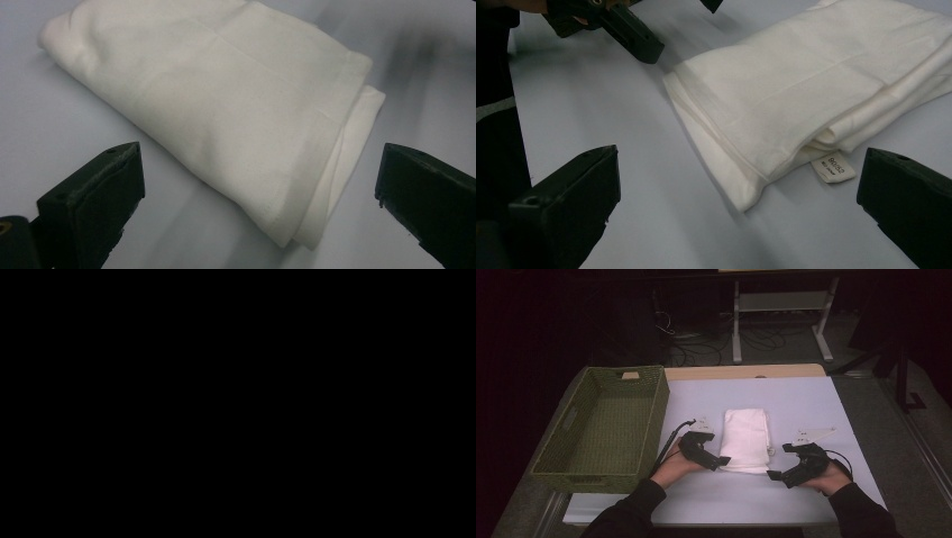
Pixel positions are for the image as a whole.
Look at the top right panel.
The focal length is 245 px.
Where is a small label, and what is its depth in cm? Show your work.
Location: (833, 167)
Opposite edges: (819, 175), (848, 163)
Size in the image = sqrt((848 - 819)^2 + (175 - 163)^2) = 31 px
Real size: about 2.2 cm
Depth = focal length * real size / size in the image = 245 * 2.2 / 31 = 17.4 cm
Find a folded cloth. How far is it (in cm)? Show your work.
Location: (812, 89)
Opposite edges: (696, 145), (933, 12)
Size in the image = sqrt((933 - 696)^2 + (145 - 12)^2) = 272 px
Real size: about 20.2 cm
Depth = focal length * real size / size in the image = 245 * 20.2 / 272 = 18.2 cm
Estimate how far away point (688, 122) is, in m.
0.198
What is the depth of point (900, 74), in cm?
16.3
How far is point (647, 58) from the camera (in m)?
0.167
